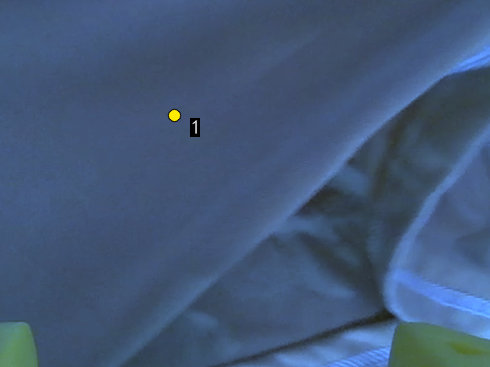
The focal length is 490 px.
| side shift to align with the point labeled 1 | Left: 1.5 centimeters. |
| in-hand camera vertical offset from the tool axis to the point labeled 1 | Up: 0.6 centimeters. |
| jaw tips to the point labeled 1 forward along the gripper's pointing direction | 11.5 centimeters. |
